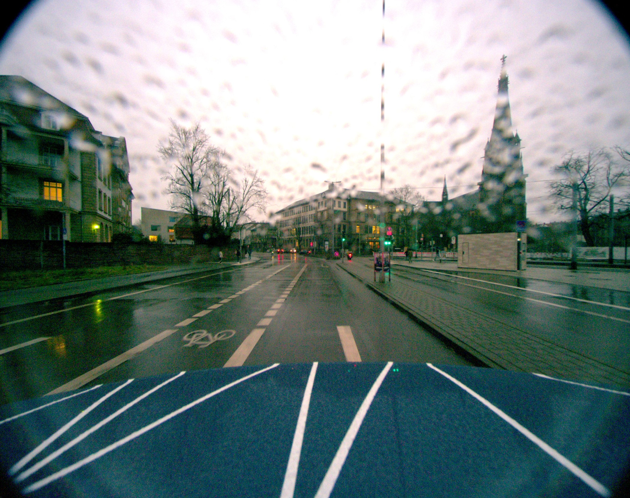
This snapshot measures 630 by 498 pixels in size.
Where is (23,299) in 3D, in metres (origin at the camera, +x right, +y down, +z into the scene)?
(-10.24, 1.68, 7.73)

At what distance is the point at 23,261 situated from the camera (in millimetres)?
17173

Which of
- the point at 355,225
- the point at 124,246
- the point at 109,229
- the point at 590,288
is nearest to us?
the point at 590,288

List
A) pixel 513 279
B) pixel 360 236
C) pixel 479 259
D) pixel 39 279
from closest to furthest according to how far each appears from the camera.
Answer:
pixel 39 279 < pixel 513 279 < pixel 479 259 < pixel 360 236

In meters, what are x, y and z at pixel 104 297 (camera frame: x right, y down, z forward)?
(-8.43, 1.84, 8.82)

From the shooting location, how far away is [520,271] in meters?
16.2

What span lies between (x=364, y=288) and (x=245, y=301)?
15.4 feet

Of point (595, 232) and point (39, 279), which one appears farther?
point (595, 232)

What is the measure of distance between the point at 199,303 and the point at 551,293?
1282 centimetres

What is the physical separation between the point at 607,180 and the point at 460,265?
46244 millimetres

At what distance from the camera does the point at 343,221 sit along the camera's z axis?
77.9m

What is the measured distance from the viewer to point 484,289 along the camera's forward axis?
17.0 meters

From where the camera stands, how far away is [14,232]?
24835 millimetres

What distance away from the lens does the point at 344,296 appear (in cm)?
802

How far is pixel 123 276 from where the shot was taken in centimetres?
1346

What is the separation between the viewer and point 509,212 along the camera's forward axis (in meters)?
76.3

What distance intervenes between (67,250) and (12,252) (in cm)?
281

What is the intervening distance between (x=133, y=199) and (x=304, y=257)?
2010 inches

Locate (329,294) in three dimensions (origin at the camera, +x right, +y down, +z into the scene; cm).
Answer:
(48, 160, 829)

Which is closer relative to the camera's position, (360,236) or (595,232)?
(595,232)

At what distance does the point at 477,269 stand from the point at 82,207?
43.9m

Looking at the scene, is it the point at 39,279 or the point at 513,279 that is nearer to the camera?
the point at 39,279

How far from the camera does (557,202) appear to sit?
41080 millimetres
